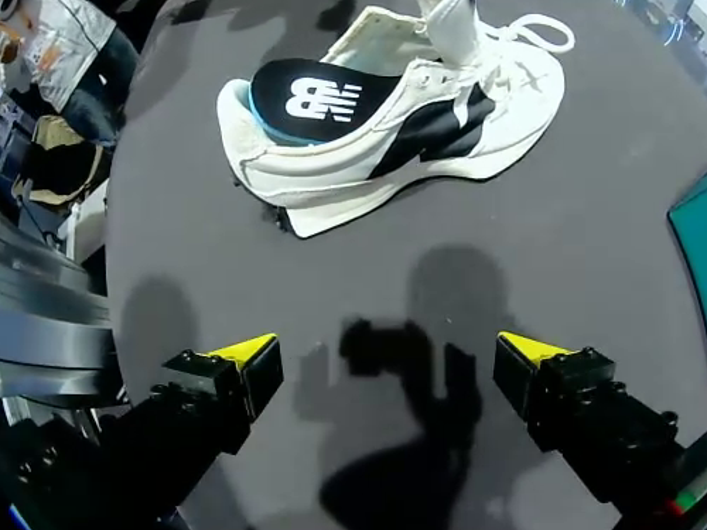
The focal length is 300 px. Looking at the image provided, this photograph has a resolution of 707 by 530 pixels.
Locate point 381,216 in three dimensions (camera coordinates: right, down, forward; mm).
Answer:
(21, -38, 232)

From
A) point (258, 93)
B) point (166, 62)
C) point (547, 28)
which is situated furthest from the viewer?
point (166, 62)

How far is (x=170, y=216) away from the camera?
0.903 ft

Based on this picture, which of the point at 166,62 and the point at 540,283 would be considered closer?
the point at 540,283

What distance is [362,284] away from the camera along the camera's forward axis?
0.735 ft

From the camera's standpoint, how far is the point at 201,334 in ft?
0.793

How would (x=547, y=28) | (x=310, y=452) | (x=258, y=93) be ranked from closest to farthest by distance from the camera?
1. (x=258, y=93)
2. (x=310, y=452)
3. (x=547, y=28)

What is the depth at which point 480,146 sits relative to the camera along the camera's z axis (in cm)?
18.9

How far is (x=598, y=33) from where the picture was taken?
225 millimetres

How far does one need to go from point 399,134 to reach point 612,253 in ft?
0.686

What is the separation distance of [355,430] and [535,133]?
0.891 feet

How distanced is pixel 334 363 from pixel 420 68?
0.201 meters

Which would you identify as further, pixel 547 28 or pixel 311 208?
pixel 547 28

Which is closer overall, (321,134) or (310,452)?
(321,134)

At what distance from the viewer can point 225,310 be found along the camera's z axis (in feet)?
0.791

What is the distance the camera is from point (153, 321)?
0.255m

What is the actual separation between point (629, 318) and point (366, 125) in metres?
0.261

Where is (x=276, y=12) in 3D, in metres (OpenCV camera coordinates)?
(-0.137, -0.386, 0.334)

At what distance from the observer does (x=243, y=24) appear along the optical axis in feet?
1.116

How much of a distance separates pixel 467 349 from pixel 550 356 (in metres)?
0.130

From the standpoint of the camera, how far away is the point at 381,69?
18.1 cm

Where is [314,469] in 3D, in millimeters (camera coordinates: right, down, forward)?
(-36, 167, 200)

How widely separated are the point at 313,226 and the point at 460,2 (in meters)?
0.182
